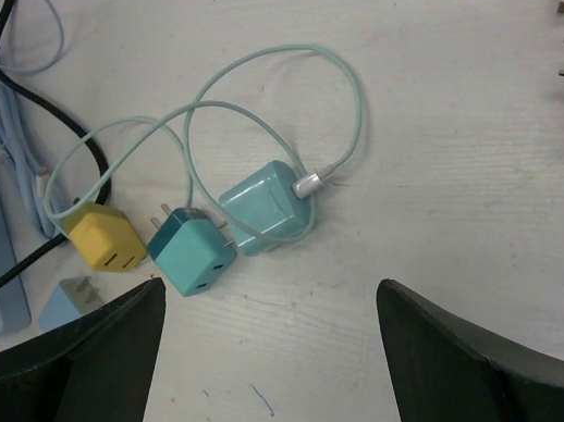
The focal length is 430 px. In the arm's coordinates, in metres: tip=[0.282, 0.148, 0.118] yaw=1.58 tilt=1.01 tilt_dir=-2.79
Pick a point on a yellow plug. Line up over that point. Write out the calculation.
Yellow plug: pixel (99, 231)
Going straight down, the gripper lands at: (361, 277)
Offset right in the image ≈ -0.165 m
Offset up in the image ≈ 0.030 m
Image right, in the arm's axes = (cos(yaw), sin(yaw)) = (cos(1.58), sin(1.58)) = (-0.009, 1.000)
Image up, in the arm's axes = (-sin(yaw), cos(yaw)) = (-1.000, -0.009)
Move = offset right * image right + offset up * image up = -0.165 * (-0.009, 1.000) + 0.030 * (-1.000, -0.009) = (-0.029, -0.165) m
Goal = tip + move = (0.282, 0.148) + (-0.029, -0.165) = (0.253, -0.017) m
Distance to move = sqrt((-0.029)^2 + (-0.165)^2) = 0.168 m
Lined up before the move (within 0.02 m)? 0.168 >= 0.02, so no
